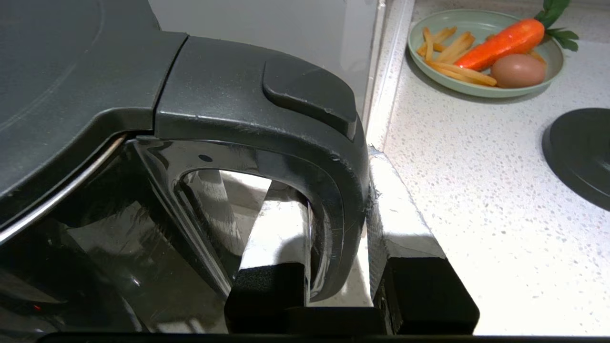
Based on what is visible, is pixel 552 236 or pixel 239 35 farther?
pixel 552 236

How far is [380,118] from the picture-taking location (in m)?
0.32

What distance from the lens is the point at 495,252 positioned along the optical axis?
10.70 inches

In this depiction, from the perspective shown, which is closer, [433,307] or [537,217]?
[433,307]

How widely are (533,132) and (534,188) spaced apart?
0.08 m

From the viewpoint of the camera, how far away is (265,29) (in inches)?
6.18

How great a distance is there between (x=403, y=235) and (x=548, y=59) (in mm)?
474

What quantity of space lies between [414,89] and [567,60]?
23.1 centimetres

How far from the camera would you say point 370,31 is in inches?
5.61

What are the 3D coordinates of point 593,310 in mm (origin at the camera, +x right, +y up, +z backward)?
(229, -105, -241)

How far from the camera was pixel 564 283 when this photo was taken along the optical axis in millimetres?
254

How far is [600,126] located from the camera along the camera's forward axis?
0.33 metres

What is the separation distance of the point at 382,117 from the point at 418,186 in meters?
0.08

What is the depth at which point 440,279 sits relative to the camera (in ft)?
0.24

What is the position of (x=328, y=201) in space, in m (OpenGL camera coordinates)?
(0.008, -0.007, -0.093)

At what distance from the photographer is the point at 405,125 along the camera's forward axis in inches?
14.43
